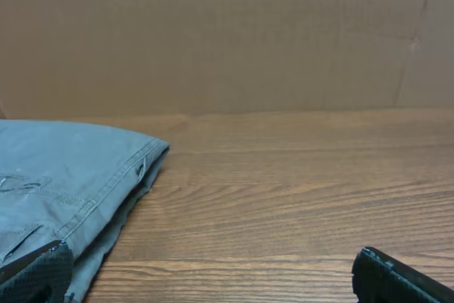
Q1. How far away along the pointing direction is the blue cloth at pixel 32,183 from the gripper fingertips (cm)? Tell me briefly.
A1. Approximately 19.0 centimetres.

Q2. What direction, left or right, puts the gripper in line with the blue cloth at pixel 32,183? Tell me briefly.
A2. left

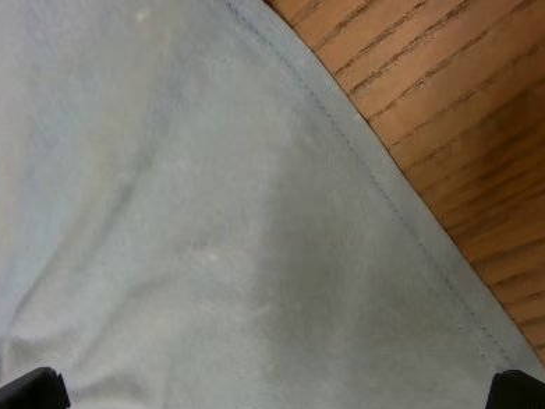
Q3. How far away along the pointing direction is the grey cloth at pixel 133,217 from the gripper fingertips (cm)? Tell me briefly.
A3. Approximately 10.9 centimetres.

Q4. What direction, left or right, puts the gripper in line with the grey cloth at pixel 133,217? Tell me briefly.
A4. left

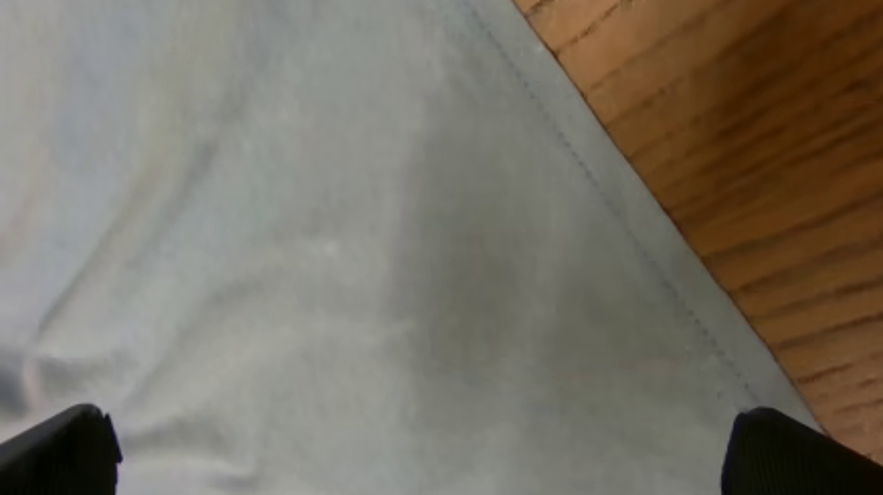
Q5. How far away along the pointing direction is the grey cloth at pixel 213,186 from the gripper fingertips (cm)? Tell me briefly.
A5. Approximately 10.9 centimetres.

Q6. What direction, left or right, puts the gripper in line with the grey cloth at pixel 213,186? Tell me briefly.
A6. left

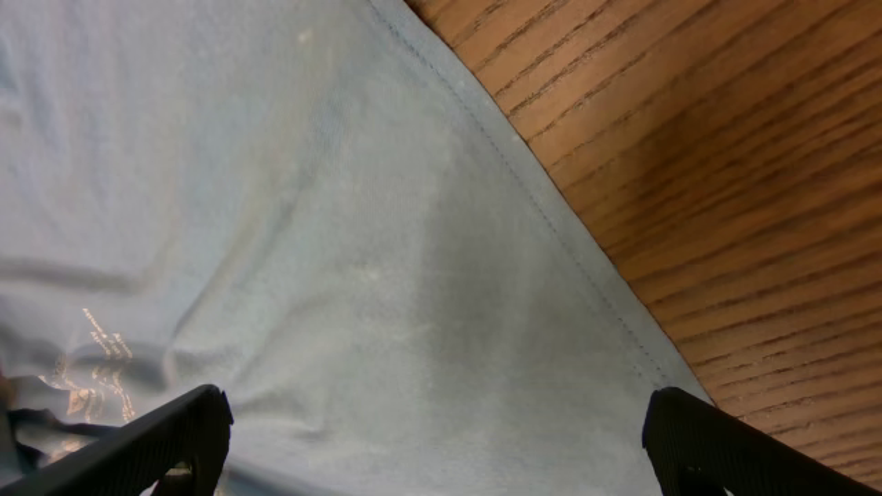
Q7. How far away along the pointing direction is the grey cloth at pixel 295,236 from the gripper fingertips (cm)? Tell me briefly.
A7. Approximately 10.9 centimetres.

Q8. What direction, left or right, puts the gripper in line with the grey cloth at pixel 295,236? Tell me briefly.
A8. left

